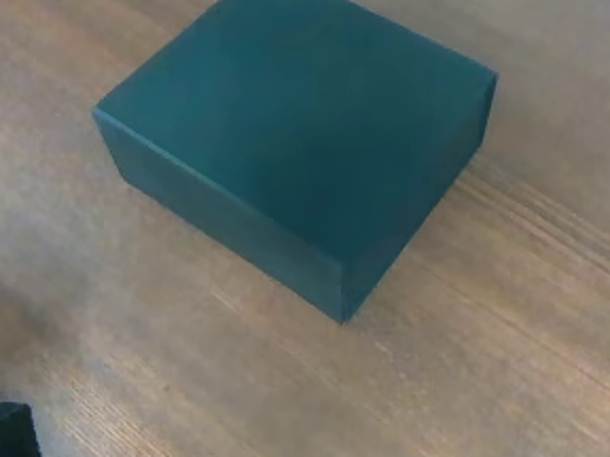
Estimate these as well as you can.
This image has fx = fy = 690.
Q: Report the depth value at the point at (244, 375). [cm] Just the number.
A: 44.8
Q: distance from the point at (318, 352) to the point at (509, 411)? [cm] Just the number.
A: 12.6
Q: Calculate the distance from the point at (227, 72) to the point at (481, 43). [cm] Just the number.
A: 24.1
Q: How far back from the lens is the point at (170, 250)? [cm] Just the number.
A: 49.9
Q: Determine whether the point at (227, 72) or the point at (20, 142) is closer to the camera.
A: point at (227, 72)
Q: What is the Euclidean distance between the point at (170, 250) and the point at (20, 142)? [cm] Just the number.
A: 16.4
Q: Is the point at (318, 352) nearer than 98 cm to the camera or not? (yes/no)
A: yes
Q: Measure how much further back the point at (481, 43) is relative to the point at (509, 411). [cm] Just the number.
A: 15.8
